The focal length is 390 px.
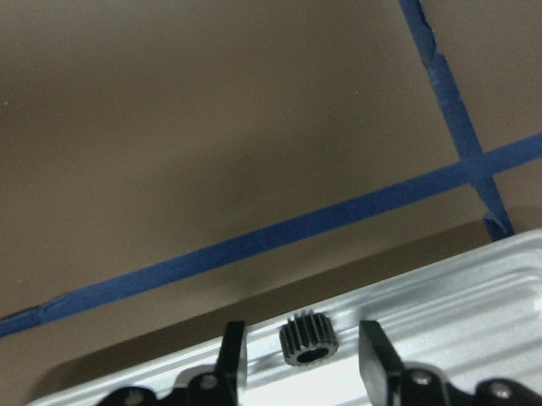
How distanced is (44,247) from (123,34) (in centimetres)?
10.7

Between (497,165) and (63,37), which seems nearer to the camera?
(497,165)

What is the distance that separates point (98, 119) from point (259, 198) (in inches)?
3.33

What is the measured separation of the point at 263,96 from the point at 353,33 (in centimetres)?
4.9

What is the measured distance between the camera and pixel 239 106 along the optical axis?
0.179m

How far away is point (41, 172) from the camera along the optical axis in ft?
0.604

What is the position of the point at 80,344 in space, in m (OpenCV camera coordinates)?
(-0.086, 0.063, 0.175)

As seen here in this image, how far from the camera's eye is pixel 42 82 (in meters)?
0.188

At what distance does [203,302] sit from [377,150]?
101 mm

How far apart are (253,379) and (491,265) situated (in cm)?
10.8

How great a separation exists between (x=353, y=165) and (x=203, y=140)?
68 mm

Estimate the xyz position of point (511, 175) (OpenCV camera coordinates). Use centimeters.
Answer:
(10.1, -1.2, 16.6)

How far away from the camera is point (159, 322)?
17.3cm

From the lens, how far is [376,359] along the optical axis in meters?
0.131

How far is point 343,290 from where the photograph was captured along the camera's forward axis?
0.168 metres

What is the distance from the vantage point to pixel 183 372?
16.2cm

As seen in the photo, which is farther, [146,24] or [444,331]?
[146,24]

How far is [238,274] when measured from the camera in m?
0.172

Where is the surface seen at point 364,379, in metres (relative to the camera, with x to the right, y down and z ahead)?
(0.035, 0.068, 0.152)

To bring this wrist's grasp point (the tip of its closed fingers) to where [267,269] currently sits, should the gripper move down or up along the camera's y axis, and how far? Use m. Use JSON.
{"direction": "up", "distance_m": 0.029}

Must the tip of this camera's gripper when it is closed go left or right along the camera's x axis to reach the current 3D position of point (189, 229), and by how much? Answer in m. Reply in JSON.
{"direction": "left", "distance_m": 0.049}

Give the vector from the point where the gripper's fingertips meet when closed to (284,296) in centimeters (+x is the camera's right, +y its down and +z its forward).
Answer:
(-0.7, -1.7, 0.9)

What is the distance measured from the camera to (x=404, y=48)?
0.573 feet

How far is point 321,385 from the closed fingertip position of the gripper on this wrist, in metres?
0.020
